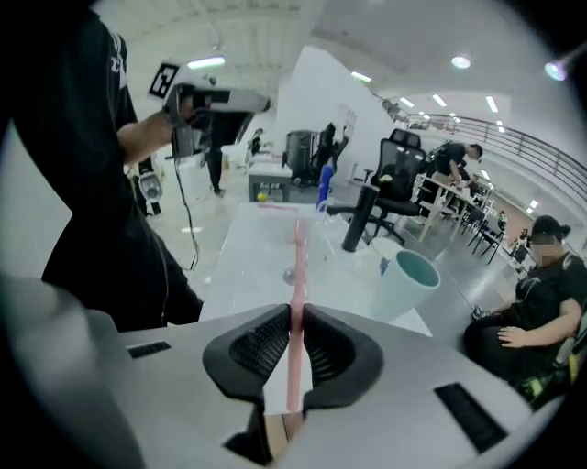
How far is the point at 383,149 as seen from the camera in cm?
123.6

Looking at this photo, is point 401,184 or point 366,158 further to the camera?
point 366,158

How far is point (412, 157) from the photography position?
3.598ft

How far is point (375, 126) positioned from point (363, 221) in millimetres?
5124

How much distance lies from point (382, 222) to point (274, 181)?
1173mm

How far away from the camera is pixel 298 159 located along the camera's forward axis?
2420mm

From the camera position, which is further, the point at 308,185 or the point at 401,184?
the point at 308,185

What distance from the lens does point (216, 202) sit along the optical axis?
219.9cm

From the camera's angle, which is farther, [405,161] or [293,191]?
[293,191]

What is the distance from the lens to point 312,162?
2.090m

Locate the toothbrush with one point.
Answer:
(299, 261)

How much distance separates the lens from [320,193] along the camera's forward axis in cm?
52.9

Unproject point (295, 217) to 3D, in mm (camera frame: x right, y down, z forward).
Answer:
(-9, -77, 518)

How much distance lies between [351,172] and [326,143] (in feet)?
6.445

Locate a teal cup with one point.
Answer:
(416, 275)

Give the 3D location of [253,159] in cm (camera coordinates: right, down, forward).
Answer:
(-73.6, -129.2, 206.2)

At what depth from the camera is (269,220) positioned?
19.14 inches

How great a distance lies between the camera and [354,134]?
328.6 centimetres

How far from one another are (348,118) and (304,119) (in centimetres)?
104.0
